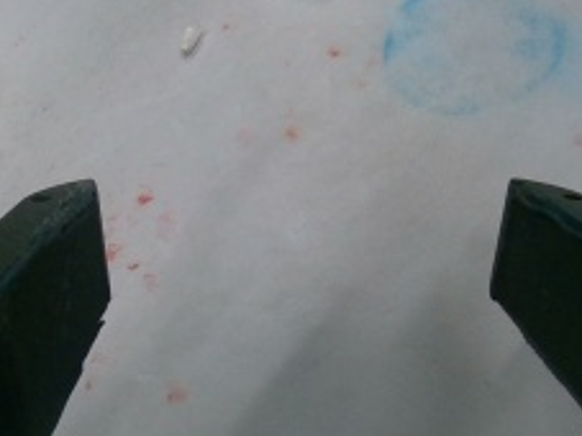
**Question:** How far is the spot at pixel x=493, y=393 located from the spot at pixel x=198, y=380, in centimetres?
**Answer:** Just about 6.3 centimetres.

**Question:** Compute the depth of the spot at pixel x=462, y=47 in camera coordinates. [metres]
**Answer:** Estimated at 0.150 metres.

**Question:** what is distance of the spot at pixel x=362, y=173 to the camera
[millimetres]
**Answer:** About 140 millimetres from the camera.

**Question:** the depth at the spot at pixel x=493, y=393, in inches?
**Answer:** It's about 4.2 inches away.

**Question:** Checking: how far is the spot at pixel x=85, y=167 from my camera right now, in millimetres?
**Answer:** I'd say 169 millimetres.

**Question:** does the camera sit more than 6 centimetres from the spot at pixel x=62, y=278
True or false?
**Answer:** true

